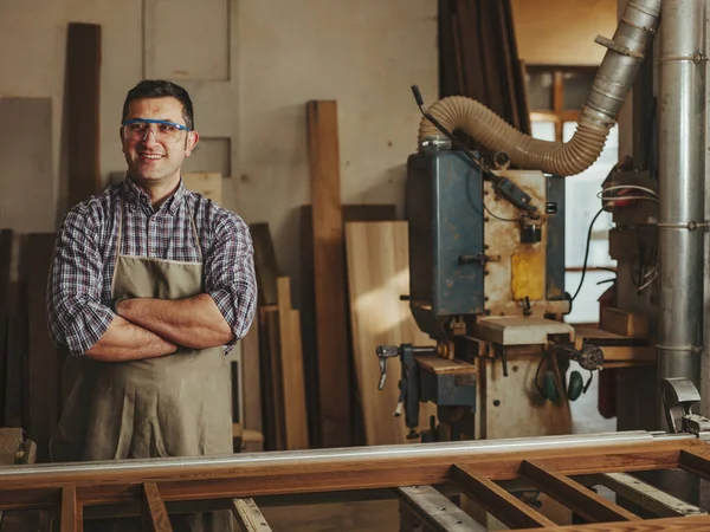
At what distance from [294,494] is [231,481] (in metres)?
0.14

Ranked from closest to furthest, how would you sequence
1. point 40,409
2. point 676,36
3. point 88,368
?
point 88,368 → point 676,36 → point 40,409

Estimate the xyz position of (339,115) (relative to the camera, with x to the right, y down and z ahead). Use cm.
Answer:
(-8, -79, 490)

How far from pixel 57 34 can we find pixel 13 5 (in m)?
0.25

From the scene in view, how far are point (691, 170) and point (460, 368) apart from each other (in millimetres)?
1011

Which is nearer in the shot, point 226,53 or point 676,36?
point 676,36

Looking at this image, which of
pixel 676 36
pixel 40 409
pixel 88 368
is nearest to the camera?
pixel 88 368

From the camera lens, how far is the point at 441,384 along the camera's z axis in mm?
3223

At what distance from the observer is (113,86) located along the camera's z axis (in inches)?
183

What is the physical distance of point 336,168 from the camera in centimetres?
481

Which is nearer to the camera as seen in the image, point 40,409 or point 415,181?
point 415,181

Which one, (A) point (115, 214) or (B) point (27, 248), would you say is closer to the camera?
(A) point (115, 214)

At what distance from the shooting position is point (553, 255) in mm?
3490

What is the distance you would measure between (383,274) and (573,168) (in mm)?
1456

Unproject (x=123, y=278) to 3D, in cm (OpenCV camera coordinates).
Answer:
(-53, 3, 216)

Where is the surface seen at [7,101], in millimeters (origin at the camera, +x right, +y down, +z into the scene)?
(-1687, -802, 4555)

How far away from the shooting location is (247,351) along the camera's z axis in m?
4.59

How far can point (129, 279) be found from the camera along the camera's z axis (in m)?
2.16

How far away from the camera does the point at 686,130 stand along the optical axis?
310 cm

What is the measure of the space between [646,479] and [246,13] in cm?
298

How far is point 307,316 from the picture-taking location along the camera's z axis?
4.89 metres

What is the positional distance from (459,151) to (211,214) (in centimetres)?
137

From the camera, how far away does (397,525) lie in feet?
12.6
